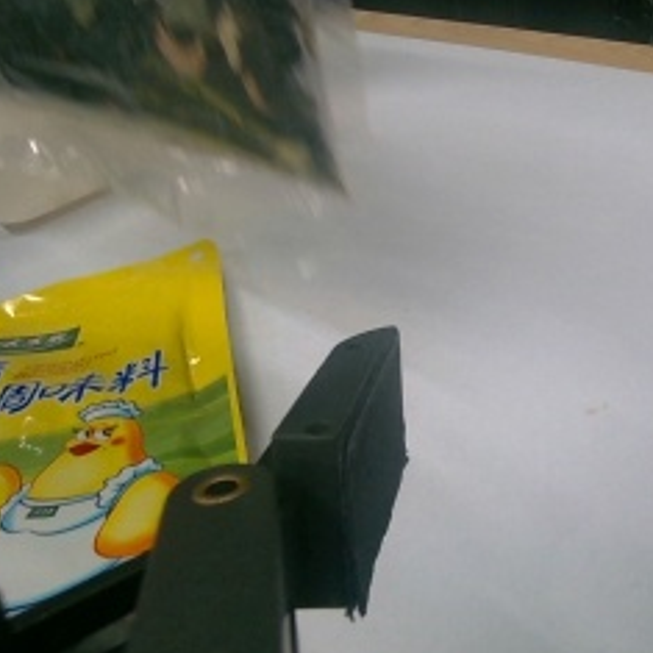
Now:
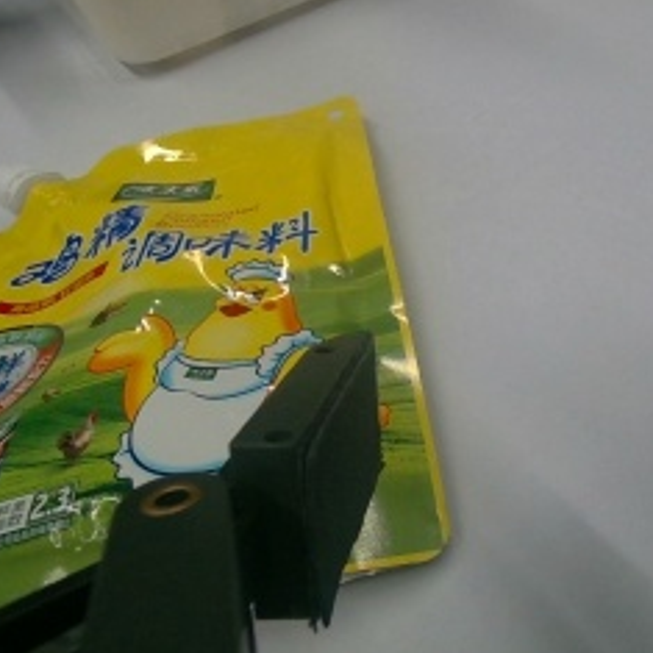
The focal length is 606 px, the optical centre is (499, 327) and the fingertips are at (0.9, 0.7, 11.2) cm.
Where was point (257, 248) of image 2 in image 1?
[109, 389]
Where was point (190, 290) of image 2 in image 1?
[40, 436]
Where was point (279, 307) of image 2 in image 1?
[126, 440]
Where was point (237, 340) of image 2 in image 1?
[82, 477]
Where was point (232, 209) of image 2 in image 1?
[90, 355]
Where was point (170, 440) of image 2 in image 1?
[8, 578]
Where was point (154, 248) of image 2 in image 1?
[8, 401]
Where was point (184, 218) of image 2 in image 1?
[43, 368]
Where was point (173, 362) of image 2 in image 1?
[16, 506]
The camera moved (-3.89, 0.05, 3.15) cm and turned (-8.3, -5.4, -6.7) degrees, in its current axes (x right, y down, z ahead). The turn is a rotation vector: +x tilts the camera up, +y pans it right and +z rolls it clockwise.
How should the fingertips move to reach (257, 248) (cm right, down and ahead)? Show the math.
Same point in image 1: (109, 389)
Lens distortion: small
Corrected for the turn = (109, 389) rotated by (8.3, 5.4, 6.7) degrees = (186, 260)
Disparity in x = 186 − 257 = -71 px
Pixels from centre = 186 − 499 = -313 px
Depth = (focal length × move right − pixels from centre × move ahead) ÷ disparity = (606 × (-3.89) − (-313) × 3.15) ÷ (-71) = (-2357.34 − (-985.95)) ÷ (-71) = -1371.39 ÷ (-71) = 19.3 cm
Right of the camera = (x − centre x) × depth ÷ focal length = (257 − 499) × 19.3 ÷ 606 = -7.7 cm
Down from the camera = (y − centre y) × depth ÷ focal length = (248 − 327) × 19.3 ÷ 606 = -2.5 cm
Offset = (right, down, depth) − fingertips = (-7.7, -2.5, 19.3) − (0.9, 0.7, 11.2) = (-8.6, -3.2, 8.1) cm
Between the fingers? no
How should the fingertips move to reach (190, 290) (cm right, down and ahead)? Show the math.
Same point in image 1: (40, 436)
Lens distortion: small
Corrected for the turn = (40, 436) rotated by (8.3, 5.4, 6.7) degrees = (124, 296)
Disparity in x = 124 − 190 = -66 px
Pixels from centre = 124 − 499 = -375 px
Depth = (focal length × move right − pixels from centre × move ahead) ÷ disparity = (606 × (-3.89) − (-375) × 3.15) ÷ (-66) = (-2357.34 − (-1181.25)) ÷ (-66) = -1176.09 ÷ (-66) = 17.8 cm
Right of the camera = (x − centre x) × depth ÷ focal length = (190 − 499) × 17.8 ÷ 606 = -9.1 cm
Down from the camera = (y − centre y) × depth ÷ focal length = (290 − 327) × 17.8 ÷ 606 = -1.1 cm
Offset = (right, down, depth) − fingertips = (-9.1, -1.1, 17.8) − (0.9, 0.7, 11.2) = (-10.0, -1.8, 6.6) cm
Between the fingers? no
